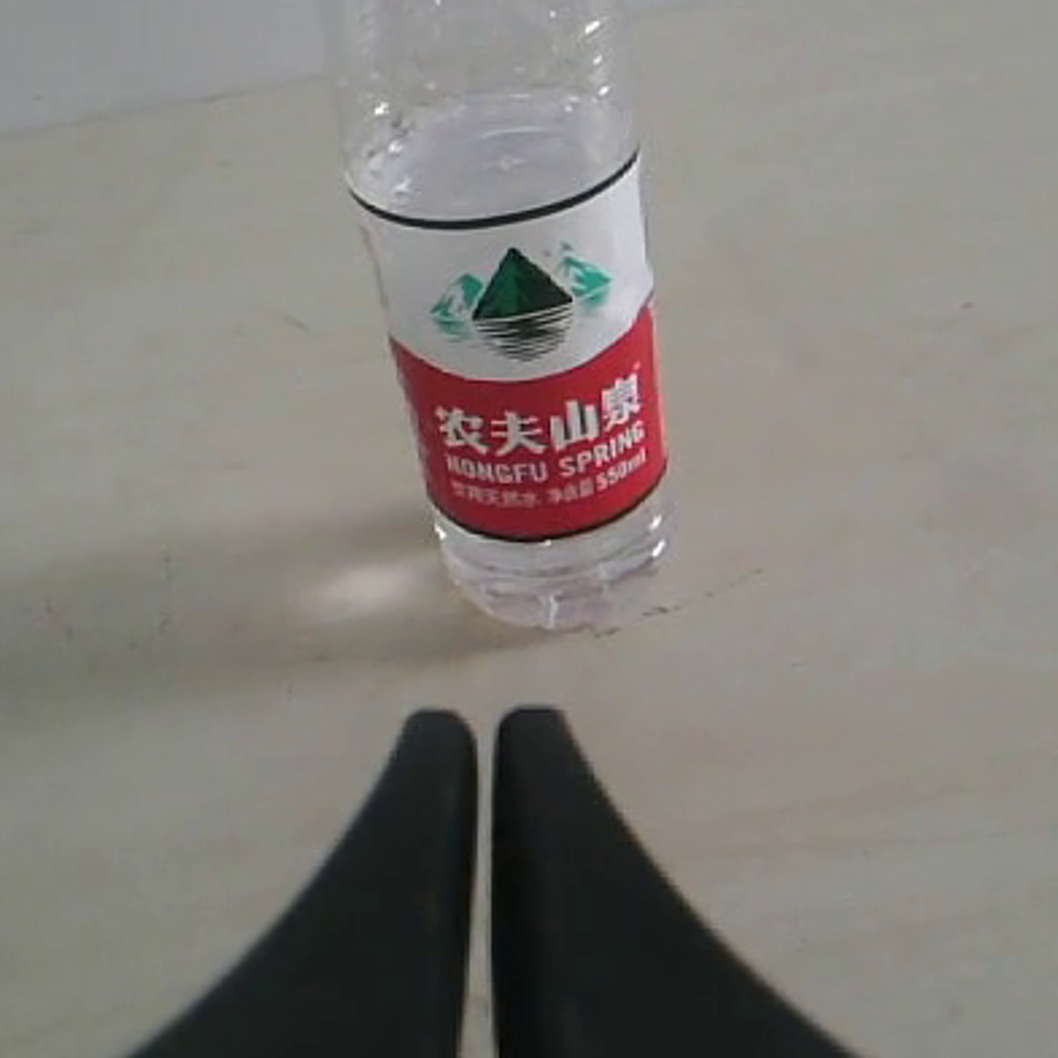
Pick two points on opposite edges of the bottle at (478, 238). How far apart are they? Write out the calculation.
Physical size ≈ 5.7 cm
Opposite edges: (370, 251), (641, 219)
Apparent size = √((641 − 370)² + (251 − 219)²) = 273 px
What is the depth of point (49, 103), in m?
0.64
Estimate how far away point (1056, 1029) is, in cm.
25.1
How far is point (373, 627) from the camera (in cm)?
35.8
